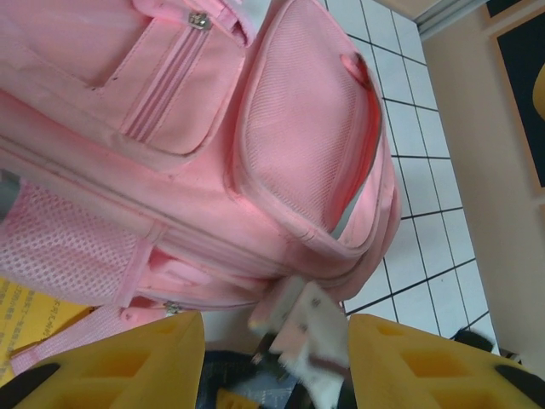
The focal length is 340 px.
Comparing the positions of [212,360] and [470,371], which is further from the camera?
[212,360]

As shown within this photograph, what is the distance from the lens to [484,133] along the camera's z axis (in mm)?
689

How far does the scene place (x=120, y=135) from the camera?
0.537 ft

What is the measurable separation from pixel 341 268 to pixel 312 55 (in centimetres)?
16.9

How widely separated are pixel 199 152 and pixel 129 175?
0.127ft

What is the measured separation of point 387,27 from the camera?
61.9 cm

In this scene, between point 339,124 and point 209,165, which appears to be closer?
point 209,165

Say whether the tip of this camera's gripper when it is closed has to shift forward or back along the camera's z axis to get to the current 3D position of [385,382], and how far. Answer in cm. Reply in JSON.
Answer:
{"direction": "back", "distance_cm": 2.7}

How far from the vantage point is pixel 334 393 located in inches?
8.35

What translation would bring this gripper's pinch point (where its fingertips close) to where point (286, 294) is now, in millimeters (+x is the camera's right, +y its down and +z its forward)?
(8, 20, 112)

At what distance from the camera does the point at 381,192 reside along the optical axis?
0.997 feet

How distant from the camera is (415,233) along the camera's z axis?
530mm

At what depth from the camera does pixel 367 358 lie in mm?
78

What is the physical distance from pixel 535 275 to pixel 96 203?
2.529ft

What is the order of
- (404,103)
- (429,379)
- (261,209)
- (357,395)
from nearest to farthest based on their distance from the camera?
1. (429,379)
2. (357,395)
3. (261,209)
4. (404,103)

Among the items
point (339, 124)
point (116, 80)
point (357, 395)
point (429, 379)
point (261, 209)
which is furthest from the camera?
point (339, 124)

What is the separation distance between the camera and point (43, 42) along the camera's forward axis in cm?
15.6

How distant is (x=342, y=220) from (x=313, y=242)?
1.34 inches

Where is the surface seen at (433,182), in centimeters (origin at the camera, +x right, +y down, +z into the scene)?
(29.1, -4.2, 60.1)

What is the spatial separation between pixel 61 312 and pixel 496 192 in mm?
759

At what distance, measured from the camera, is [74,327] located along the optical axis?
222 millimetres

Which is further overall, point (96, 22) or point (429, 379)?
point (96, 22)

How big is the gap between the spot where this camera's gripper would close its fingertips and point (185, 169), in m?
0.12

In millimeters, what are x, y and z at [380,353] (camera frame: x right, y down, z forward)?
(23, 30, 69)

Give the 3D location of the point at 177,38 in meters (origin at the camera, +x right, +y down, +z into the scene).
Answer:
(-0.054, -0.097, 0.193)

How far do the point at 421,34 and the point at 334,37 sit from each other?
59.3 centimetres

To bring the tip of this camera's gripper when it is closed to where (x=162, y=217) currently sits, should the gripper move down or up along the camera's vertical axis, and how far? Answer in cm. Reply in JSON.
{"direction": "up", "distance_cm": 2.8}
